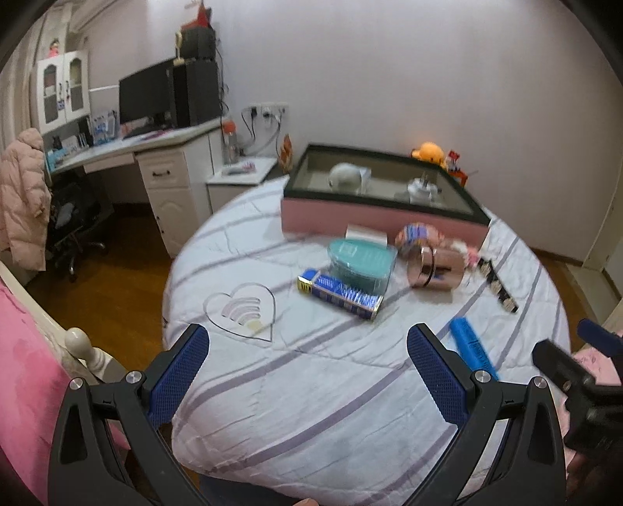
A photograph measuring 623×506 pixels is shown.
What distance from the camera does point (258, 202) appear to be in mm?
358

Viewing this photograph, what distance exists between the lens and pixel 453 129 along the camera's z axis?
1.10 m

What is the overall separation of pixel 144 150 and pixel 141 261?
0.73m

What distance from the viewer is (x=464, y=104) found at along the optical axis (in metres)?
0.98

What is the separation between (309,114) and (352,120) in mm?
247

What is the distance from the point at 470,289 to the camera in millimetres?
229

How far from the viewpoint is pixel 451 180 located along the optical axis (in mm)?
369

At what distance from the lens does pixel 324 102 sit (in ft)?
3.77

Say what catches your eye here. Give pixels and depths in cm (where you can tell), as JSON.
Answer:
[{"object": "blue-and-gold pack", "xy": [340, 295], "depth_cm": 20.8}, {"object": "office chair", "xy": [74, 222]}, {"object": "monitor", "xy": [148, 97], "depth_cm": 99.9}, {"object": "round table", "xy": [311, 389], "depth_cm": 15.1}]

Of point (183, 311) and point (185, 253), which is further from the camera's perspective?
point (185, 253)

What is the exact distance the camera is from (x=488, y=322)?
0.627 ft

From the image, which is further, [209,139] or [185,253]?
[209,139]

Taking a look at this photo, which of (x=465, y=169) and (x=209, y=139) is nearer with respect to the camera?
(x=209, y=139)

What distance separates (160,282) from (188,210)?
447 mm

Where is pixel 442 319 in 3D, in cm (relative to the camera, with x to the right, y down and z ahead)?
(13.2, 6.1, 19.8)

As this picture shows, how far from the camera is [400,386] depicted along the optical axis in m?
0.15

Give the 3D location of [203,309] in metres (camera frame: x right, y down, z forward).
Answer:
(-0.093, 0.048, 0.202)

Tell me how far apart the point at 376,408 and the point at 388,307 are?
97 mm
